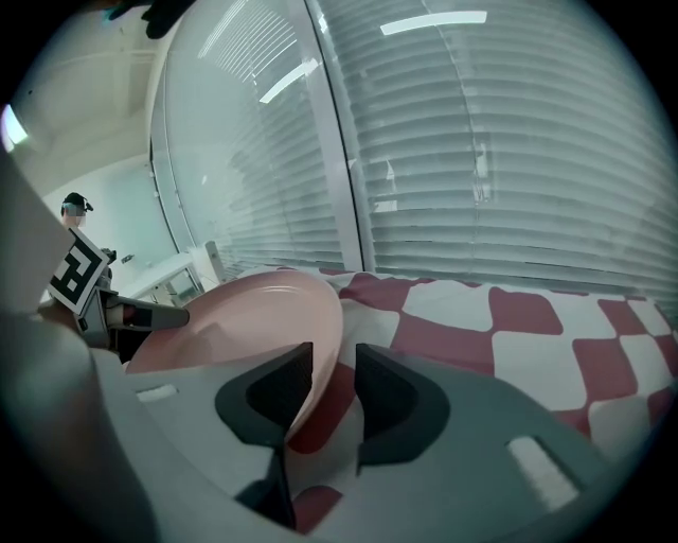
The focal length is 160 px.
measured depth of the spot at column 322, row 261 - 0.309 metres
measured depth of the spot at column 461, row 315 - 0.125 metres
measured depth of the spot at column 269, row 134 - 0.226 metres
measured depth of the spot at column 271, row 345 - 0.138 metres
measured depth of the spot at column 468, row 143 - 0.120 metres
